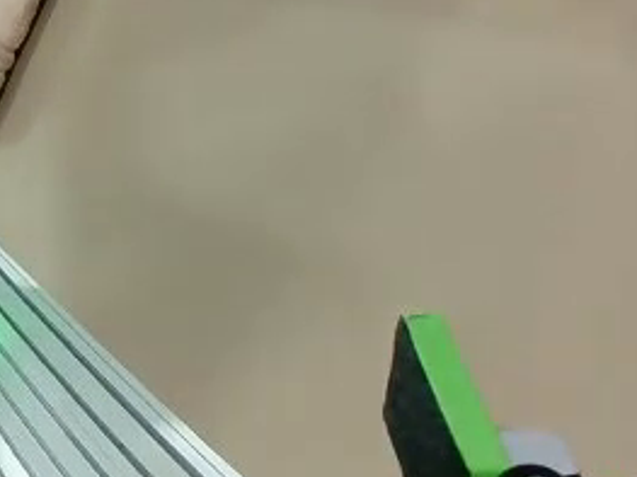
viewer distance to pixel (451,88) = 38 cm.
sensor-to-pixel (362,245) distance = 39 cm.
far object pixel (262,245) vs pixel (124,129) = Pixel (124,129).
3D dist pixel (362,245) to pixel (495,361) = 9 cm.
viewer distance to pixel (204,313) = 44 cm.
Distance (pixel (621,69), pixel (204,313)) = 24 cm.
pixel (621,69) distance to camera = 32 cm.
